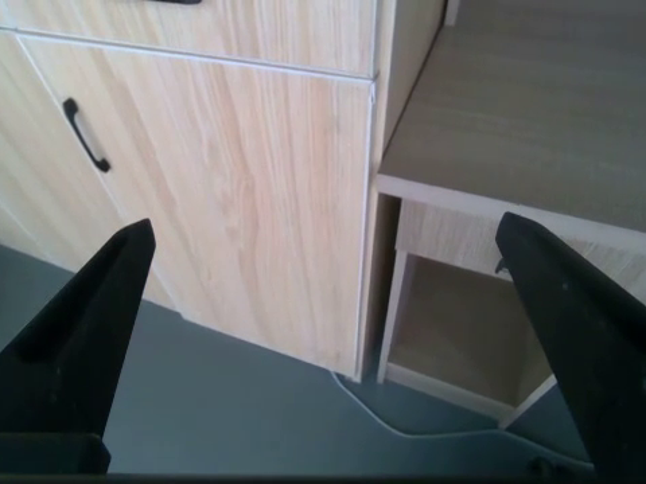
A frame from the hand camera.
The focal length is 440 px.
How far is the grey floor at pixel (229, 417) to point (172, 328)?
Options: 14.4 cm | 28.7 cm
Answer: 28.7 cm
Estimate the camera's range to the grey floor at pixel (229, 417).
Options: 198.1 cm | 50.0 cm | 25.2 cm | 99.6 cm
Answer: 99.6 cm
Camera-to-point (587, 238) range?
Options: 32.1 cm | 45.7 cm | 64.9 cm | 22.6 cm
Answer: 45.7 cm
Is point (491, 200) further away from the camera than point (276, 347)?
Options: No | Yes
Answer: No
what is distance between point (587, 238) and point (333, 347)
Options: 35.9 cm | 24.4 cm | 52.9 cm
Answer: 52.9 cm
Point (81, 178) or point (172, 328): which one is nearer the camera?
Options: point (172, 328) | point (81, 178)
Answer: point (81, 178)
Guess how far point (333, 347) is from the lens.
Options: 166.0 cm | 314.2 cm | 87.6 cm
Answer: 87.6 cm
